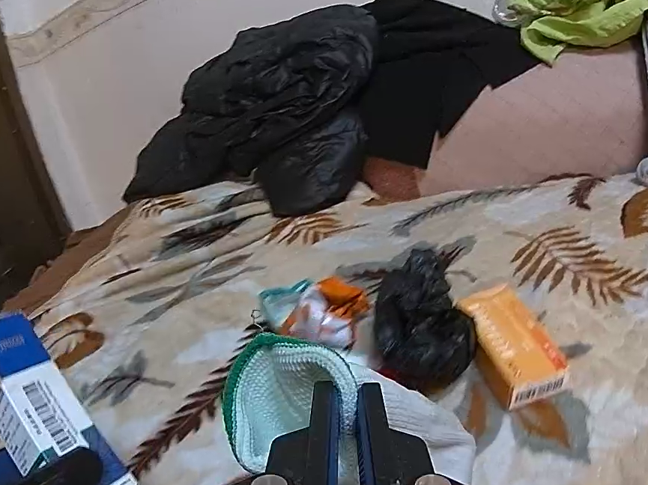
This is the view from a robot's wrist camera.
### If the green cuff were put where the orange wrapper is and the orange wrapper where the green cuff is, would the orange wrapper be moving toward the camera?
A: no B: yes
B

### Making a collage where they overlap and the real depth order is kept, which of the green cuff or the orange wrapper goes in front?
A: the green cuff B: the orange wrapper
A

